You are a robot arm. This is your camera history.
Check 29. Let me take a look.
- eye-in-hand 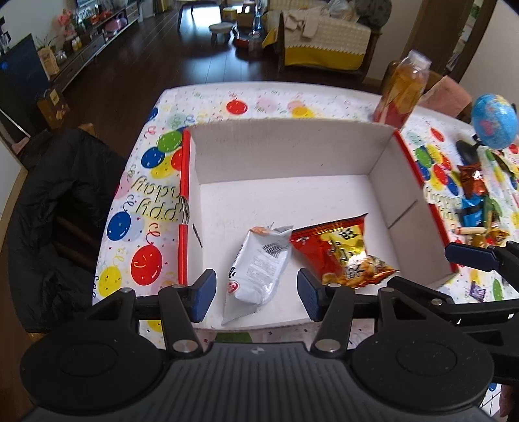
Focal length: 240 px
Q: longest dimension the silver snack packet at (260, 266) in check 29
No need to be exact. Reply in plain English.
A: The real-world length of the silver snack packet at (260, 266) in check 29 comes to approximately 11 centimeters.
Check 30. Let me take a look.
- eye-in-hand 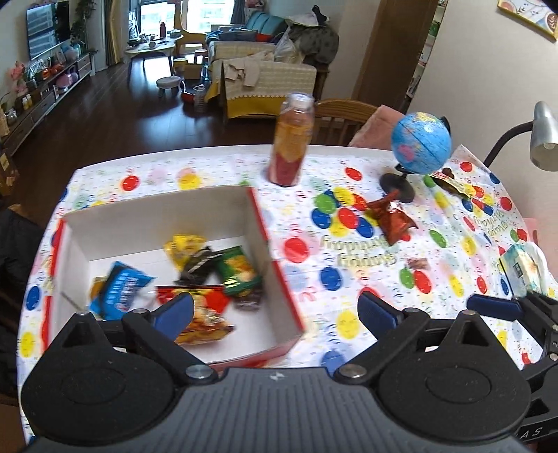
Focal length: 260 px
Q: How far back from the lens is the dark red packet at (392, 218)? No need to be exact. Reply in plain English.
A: Looking through the camera, the dark red packet at (392, 218) is about 46 centimeters away.
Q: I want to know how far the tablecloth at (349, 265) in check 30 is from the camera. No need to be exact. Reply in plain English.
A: The depth at the tablecloth at (349, 265) in check 30 is 42 centimeters.
